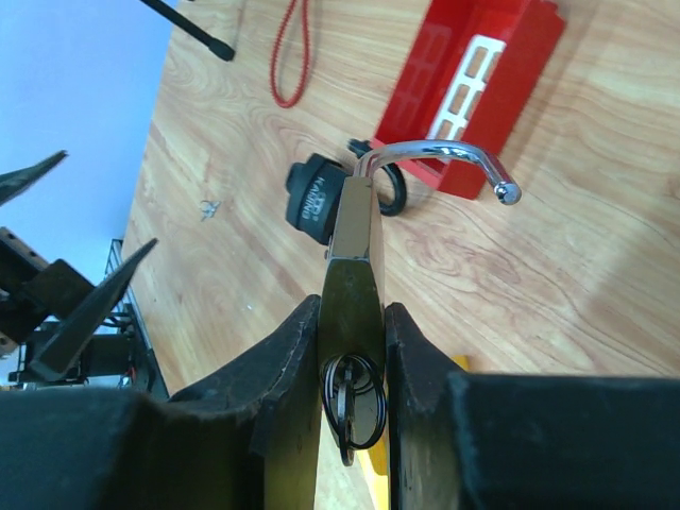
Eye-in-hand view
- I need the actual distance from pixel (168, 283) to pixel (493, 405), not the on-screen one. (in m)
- Estimated: 0.666 m.
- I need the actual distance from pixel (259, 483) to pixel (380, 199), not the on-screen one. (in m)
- Estimated: 0.251 m.
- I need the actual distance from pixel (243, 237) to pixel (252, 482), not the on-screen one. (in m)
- Estimated: 0.418 m.
